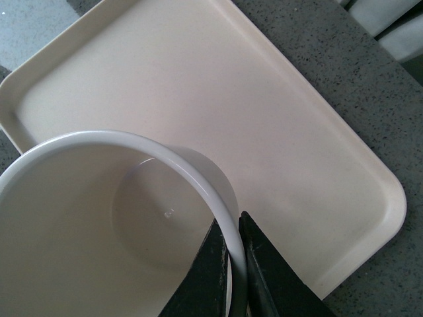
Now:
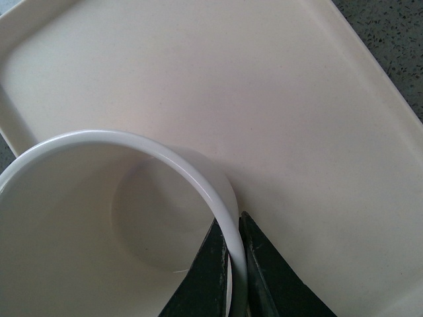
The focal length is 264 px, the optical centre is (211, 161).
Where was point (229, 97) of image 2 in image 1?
[196, 111]
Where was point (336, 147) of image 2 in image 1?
[283, 142]
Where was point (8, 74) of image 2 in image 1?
[22, 109]
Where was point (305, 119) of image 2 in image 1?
[256, 122]
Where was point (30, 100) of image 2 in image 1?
[40, 127]
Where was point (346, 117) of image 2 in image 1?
[288, 118]
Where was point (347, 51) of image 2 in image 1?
[282, 69]
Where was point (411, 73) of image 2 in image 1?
[333, 81]
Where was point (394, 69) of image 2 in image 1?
[320, 79]
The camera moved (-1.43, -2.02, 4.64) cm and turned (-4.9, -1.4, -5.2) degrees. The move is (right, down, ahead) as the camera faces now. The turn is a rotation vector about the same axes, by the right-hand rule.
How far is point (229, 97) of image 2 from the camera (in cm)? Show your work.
In image 1: (196, 111)
Lens distortion: small
Without the rotation = (196, 111) rotated by (4.9, 1.4, 5.2) degrees = (208, 86)
Parallax in x = 208 - 229 = -21 px
Pixels from centre = 208 - 211 = -3 px
Depth = (focal length * move right - pixels from centre * move ahead) / parallax = (264 * (-1.43) - (-3) * 4.64) / (-21) = (-377.52 - (-13.92)) / (-21) = -363.6 / (-21) = 17.3 cm
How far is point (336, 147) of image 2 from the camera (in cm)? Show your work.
In image 1: (283, 142)
Lens distortion: small
Without the rotation = (283, 142) rotated by (4.9, 1.4, 5.2) degrees = (293, 126)
Parallax in x = 293 - 336 = -43 px
Pixels from centre = 293 - 211 = 82 px
Depth = (focal length * move right - pixels from centre * move ahead) / parallax = (264 * (-1.43) - 82 * 4.64) / (-43) = (-377.52 - 380.48) / (-43) = -758 / (-43) = 17.6 cm
